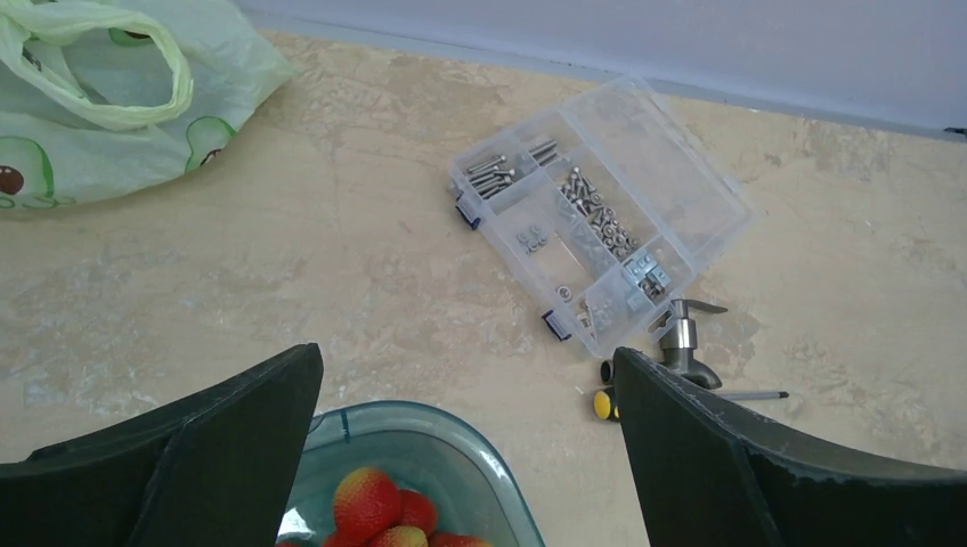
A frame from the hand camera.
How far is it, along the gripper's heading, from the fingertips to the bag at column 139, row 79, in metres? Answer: 0.230 metres
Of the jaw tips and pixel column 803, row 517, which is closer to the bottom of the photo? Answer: pixel column 803, row 517
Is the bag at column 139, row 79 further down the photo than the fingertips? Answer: no
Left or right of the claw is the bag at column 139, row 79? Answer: left
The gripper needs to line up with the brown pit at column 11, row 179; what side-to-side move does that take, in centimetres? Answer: left: 28.0 centimetres
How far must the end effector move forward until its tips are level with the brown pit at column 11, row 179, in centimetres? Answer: 15.9 centimetres
